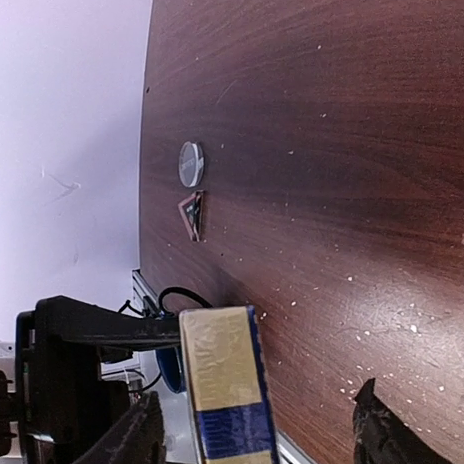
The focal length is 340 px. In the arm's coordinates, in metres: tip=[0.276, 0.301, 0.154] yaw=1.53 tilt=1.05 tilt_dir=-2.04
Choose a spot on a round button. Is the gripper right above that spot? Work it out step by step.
Round button: at (192, 163)
Where the gripper would land: (461, 316)
Gap right in the picture: about -0.335 m
Gap up in the picture: about 0.129 m
Picture right, in the arm's axes = (cos(yaw), sin(yaw)) = (cos(1.53), sin(1.53)) = (0.041, 0.999)
Picture up, in the arm's axes = (-sin(yaw), cos(yaw)) = (-0.999, 0.041)
Move = gap right * picture right + gap up * picture up = -0.335 * (0.041, 0.999) + 0.129 * (-0.999, 0.041) = (-0.143, -0.329) m
Goal = tip + move = (0.276, 0.301) + (-0.143, -0.329) = (0.133, -0.028) m
Length of the move = sqrt((-0.143)^2 + (-0.329)^2) = 0.359 m
Lined up (within 0.02 m)? 0.359 >= 0.02, so no
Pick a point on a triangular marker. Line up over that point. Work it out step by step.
Triangular marker: at (192, 213)
Where the gripper would land: (461, 316)
Gap right in the picture: about -0.346 m
Gap up in the picture: about 0.065 m
Picture right, in the arm's axes = (cos(yaw), sin(yaw)) = (cos(1.53), sin(1.53)) = (0.041, 0.999)
Picture up, in the arm's axes = (-sin(yaw), cos(yaw)) = (-0.999, 0.041)
Move = gap right * picture right + gap up * picture up = -0.346 * (0.041, 0.999) + 0.065 * (-0.999, 0.041) = (-0.079, -0.343) m
Goal = tip + move = (0.276, 0.301) + (-0.079, -0.343) = (0.197, -0.042) m
Length of the move = sqrt((-0.079)^2 + (-0.343)^2) = 0.352 m
Lined up before the move (within 0.02 m)? 0.352 >= 0.02, so no
